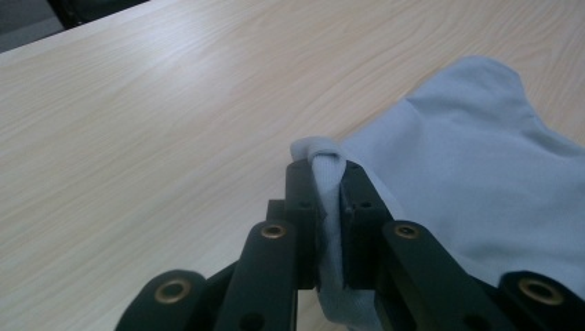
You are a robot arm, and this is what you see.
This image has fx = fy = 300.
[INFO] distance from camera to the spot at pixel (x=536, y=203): 0.26 m
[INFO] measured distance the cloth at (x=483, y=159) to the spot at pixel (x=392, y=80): 0.12 m
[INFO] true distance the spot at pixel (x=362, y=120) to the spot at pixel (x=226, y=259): 0.17 m
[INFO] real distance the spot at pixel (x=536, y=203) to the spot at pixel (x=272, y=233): 0.28 m
